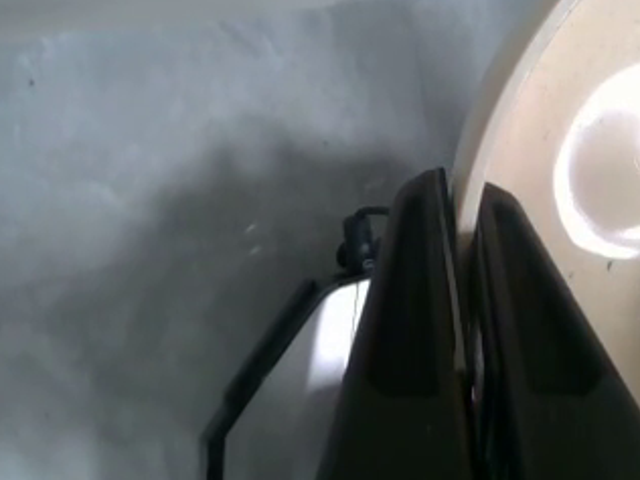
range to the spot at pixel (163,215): 70.9 centimeters.
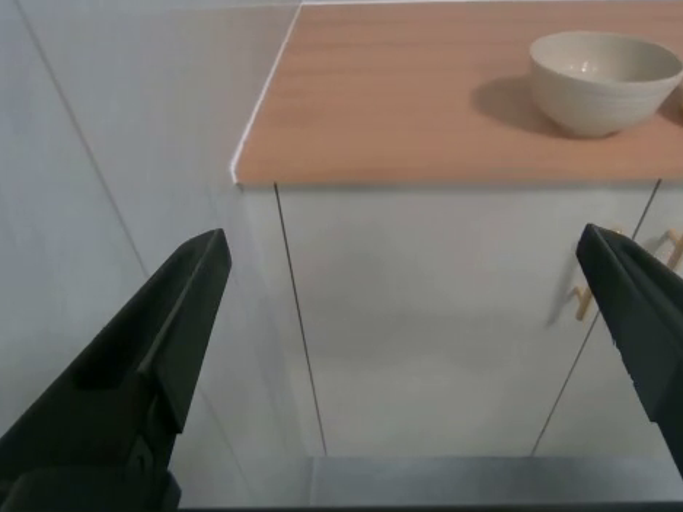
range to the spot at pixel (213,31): 39.2 centimeters.
